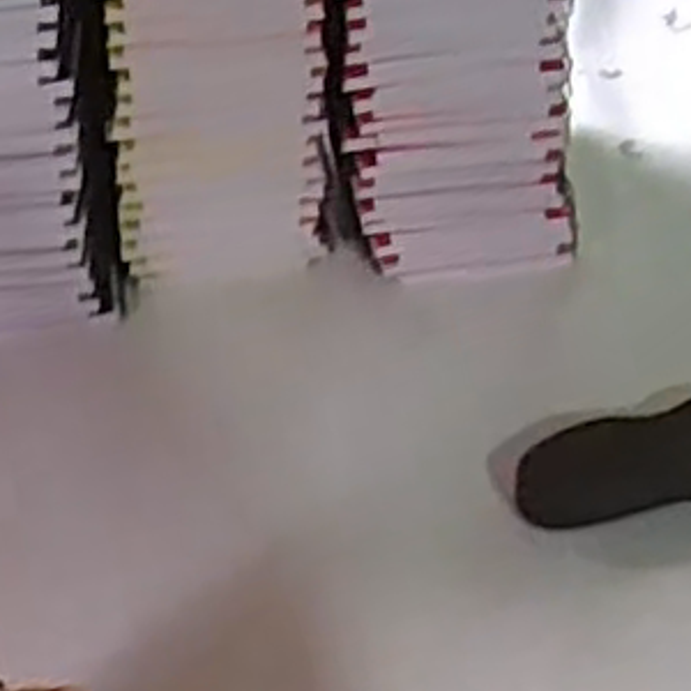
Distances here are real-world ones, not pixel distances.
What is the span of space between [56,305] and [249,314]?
0.085 meters

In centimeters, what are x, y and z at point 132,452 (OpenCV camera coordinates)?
(-8.5, 4.3, 58.2)

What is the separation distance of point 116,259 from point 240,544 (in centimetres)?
15.0

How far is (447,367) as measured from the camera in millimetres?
618

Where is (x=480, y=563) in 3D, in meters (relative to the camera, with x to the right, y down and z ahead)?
(0.048, 0.078, 0.540)

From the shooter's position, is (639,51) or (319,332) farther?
(639,51)

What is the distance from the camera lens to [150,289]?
0.646 m

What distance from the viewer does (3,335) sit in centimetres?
62.6

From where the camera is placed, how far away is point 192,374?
0.616 m

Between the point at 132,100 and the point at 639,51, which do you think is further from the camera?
the point at 639,51

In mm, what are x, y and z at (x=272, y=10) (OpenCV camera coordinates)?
(-28, -131, 563)

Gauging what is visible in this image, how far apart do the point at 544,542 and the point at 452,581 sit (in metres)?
0.037

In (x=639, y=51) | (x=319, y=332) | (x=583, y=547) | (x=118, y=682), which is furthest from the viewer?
(x=639, y=51)

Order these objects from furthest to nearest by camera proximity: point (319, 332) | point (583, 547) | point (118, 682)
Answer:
point (319, 332) > point (583, 547) > point (118, 682)

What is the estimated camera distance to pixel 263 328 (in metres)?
0.636

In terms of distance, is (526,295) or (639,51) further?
(639,51)

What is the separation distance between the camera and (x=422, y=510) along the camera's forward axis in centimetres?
55.9

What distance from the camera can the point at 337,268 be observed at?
0.662m

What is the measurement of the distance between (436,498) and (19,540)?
158 mm

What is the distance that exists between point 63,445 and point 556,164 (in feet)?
0.776

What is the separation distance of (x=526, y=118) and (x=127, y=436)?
0.210 metres

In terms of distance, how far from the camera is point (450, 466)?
22.60 inches

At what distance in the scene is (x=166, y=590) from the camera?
529 millimetres
